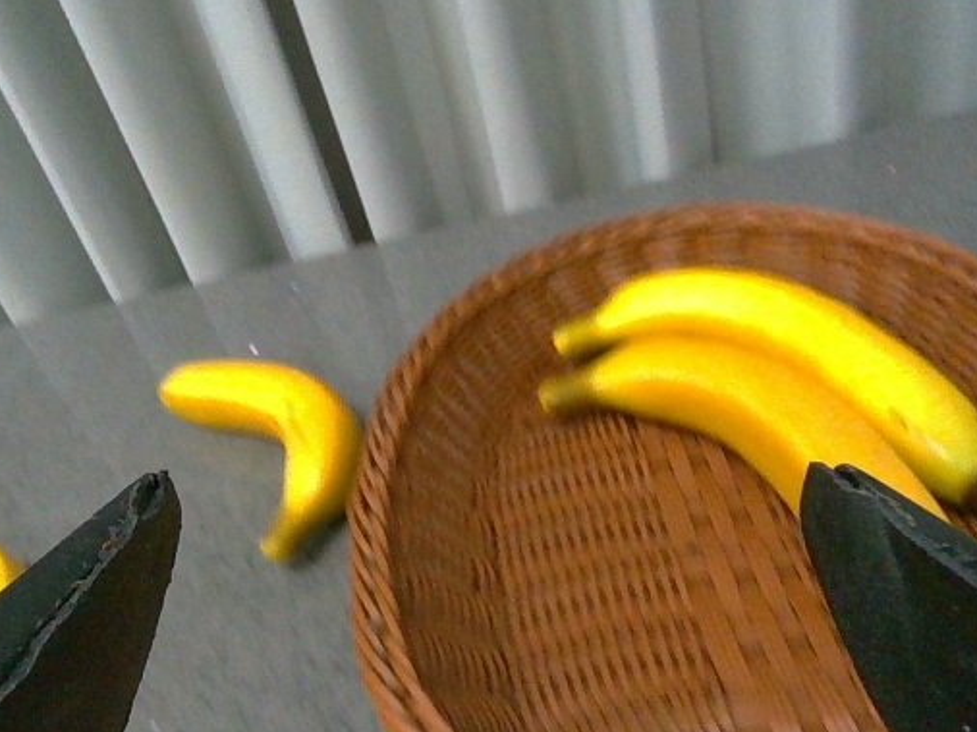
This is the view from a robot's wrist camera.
To hide the yellow banana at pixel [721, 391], which half of the photo should you cover, the left or right?
Right.
Suppose the yellow banana gets bumped leftward in the photo. Does that move it toward the centre?
Yes.
